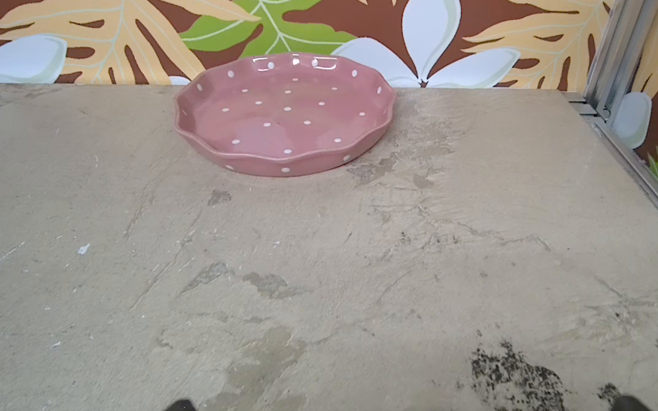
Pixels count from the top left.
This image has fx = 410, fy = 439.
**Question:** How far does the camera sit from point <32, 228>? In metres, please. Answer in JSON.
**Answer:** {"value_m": 0.312}

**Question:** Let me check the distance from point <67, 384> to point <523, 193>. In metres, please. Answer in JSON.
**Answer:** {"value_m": 0.303}

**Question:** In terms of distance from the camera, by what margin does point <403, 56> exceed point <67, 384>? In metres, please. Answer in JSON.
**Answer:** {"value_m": 0.241}

